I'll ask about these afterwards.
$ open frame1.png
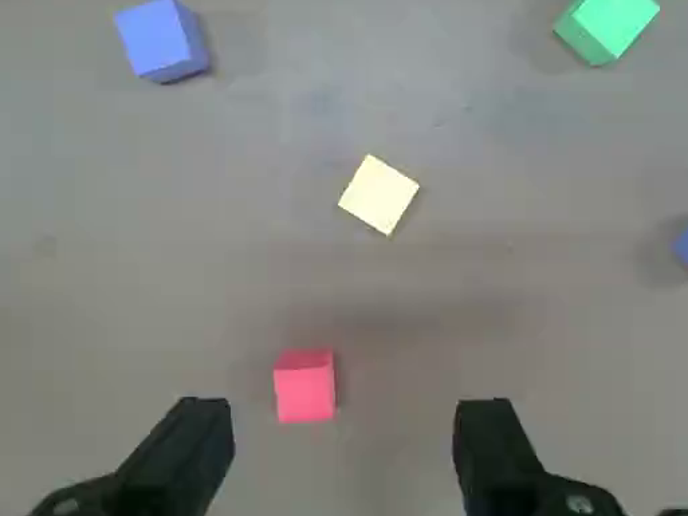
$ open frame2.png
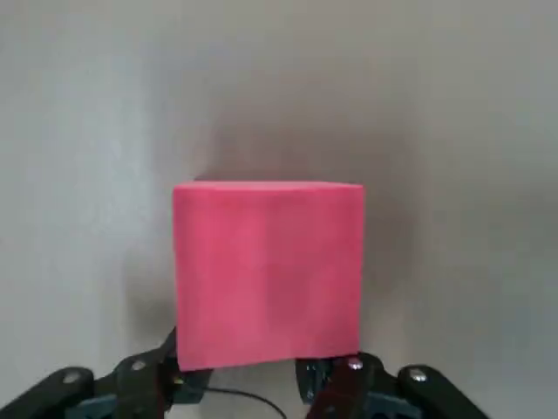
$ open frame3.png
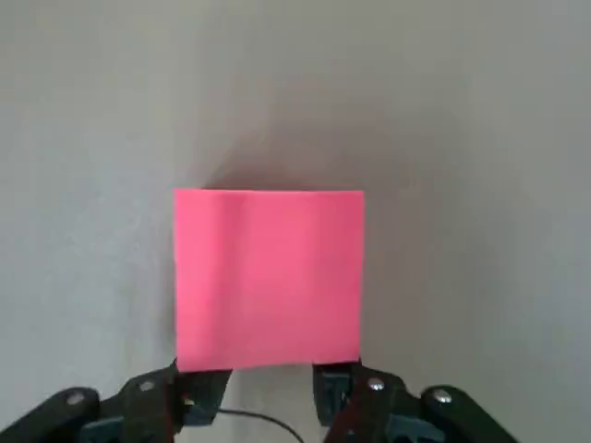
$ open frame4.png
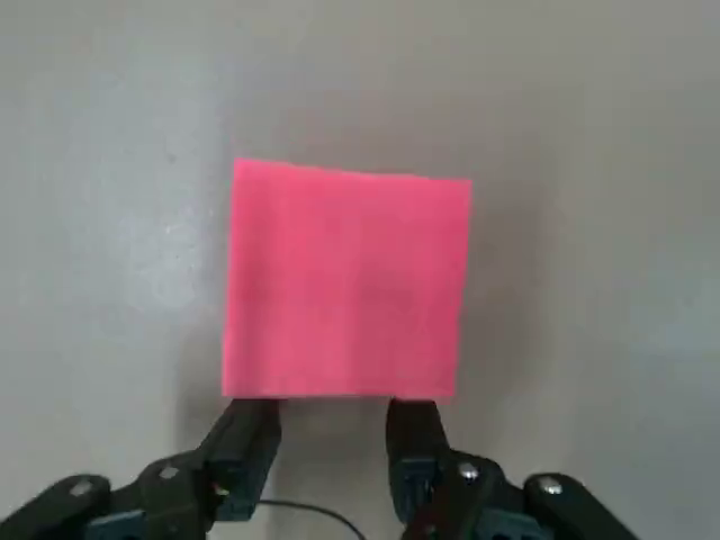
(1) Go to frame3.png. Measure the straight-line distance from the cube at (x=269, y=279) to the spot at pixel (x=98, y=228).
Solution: My estimate is 3.9 inches.
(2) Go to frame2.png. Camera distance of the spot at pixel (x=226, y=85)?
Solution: Depth: 6.1 inches.
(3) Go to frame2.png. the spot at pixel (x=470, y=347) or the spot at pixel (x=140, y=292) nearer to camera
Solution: The spot at pixel (x=140, y=292) is closer to the camera.
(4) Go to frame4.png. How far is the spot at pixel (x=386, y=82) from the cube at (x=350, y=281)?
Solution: 3.6 inches or so.
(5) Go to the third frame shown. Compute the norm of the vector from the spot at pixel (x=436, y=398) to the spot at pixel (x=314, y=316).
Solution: Best guess: 1.6 inches.
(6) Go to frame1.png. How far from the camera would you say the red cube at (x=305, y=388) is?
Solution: The camera is 22.4 inches from the red cube at (x=305, y=388).
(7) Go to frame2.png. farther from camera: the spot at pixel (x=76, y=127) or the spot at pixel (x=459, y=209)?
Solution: I'd go with the spot at pixel (x=459, y=209).
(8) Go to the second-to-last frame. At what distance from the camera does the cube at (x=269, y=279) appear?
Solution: Roughly 4.3 inches from the viewpoint.
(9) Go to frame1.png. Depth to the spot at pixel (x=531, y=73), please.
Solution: Estimated at 21.4 inches.
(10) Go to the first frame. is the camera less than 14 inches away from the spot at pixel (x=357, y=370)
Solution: No.
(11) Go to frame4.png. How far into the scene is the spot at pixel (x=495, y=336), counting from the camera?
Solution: Approximately 7.1 inches.
